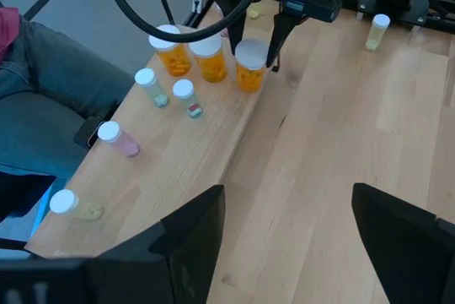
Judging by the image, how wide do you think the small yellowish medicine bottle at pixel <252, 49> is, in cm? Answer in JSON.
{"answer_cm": 4}
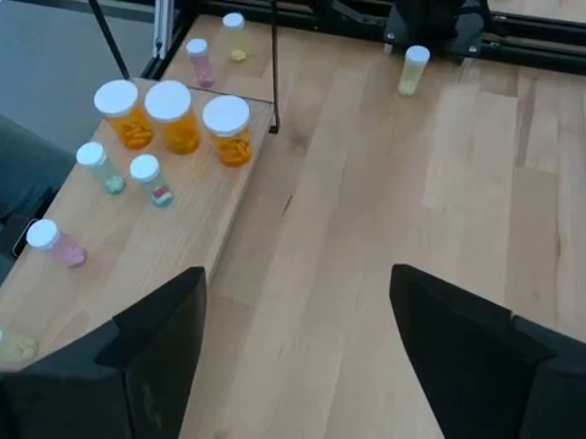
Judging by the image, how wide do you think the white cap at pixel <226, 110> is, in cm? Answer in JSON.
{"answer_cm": 4}
